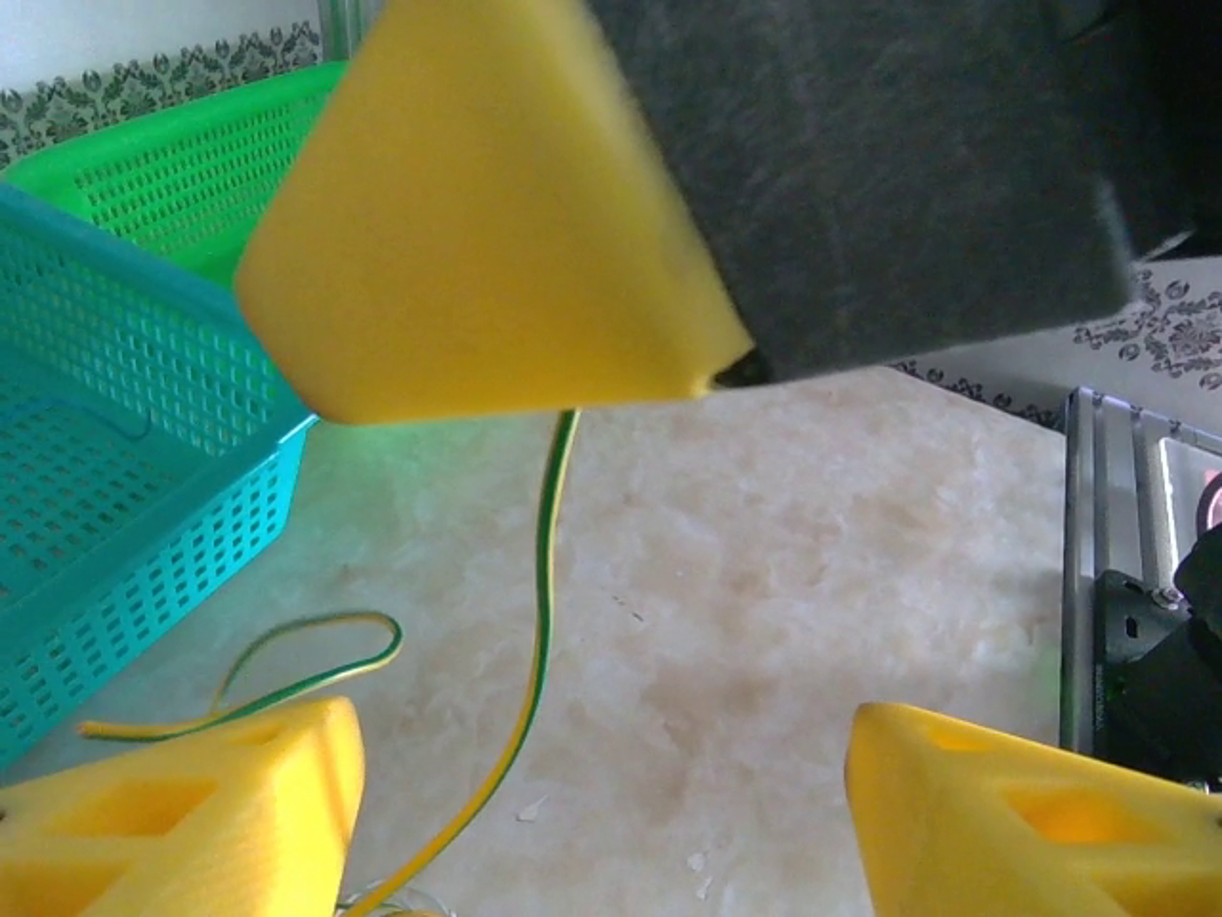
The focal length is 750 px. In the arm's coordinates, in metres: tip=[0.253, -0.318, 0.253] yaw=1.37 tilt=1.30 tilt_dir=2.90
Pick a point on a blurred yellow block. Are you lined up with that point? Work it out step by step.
Blurred yellow block: at (478, 211)
Going straight down, the gripper lands at: (604, 739)
Error right in the picture ≈ -0.019 m
Error up in the picture ≈ -0.001 m
Picture right, in the arm's axes = (cos(yaw), sin(yaw)) = (cos(1.37), sin(1.37)) = (0.199, 0.980)
Picture up, in the arm's axes = (-sin(yaw), cos(yaw)) = (-0.980, 0.199)
Move = error right × picture right + error up × picture up = -0.019 × (0.199, 0.980) + (-0.001) × (-0.980, 0.199) = (-0.003, -0.019) m
Goal = tip + move = (0.253, -0.318) + (-0.003, -0.019) = (0.250, -0.337) m
Distance to move = √((-0.003)² + (-0.019)²) = 0.019 m
Lined up (within 0.02 m)? 0.019 < 0.02, so yes
